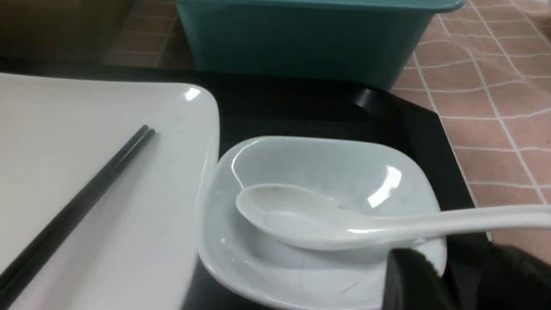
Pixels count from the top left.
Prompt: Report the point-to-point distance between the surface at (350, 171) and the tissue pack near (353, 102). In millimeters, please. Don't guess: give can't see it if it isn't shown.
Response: can't see it

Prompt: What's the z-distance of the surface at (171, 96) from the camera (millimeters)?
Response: About 376 mm

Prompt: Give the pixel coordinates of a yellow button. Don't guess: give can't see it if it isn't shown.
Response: can't see it

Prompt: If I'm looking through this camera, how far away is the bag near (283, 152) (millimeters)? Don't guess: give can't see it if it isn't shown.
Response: can't see it

